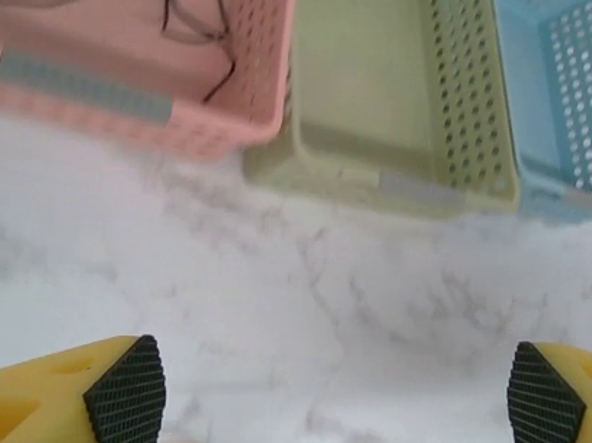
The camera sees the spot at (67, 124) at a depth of 33.8 cm.
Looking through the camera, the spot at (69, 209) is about 33.8 cm away.
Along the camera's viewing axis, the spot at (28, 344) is 31.0 cm out.
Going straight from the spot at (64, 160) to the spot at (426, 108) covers 32.6 cm.
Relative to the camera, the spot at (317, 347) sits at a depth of 40.3 cm.
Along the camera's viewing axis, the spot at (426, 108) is 52.6 cm out.
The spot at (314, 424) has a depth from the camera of 38.8 cm.
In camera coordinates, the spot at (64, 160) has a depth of 34.3 cm.
